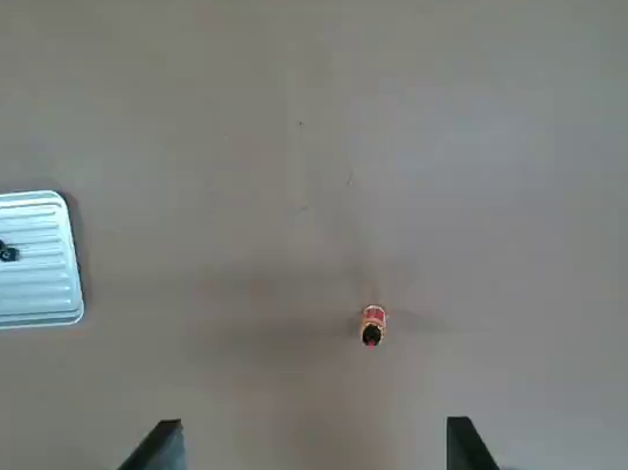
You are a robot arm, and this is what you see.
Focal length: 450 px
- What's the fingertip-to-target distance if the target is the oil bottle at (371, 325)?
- 41.2 cm
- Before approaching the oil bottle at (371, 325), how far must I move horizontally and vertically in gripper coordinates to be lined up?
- 4.2 cm right, then 6.9 cm down
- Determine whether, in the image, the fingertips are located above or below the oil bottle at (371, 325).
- below
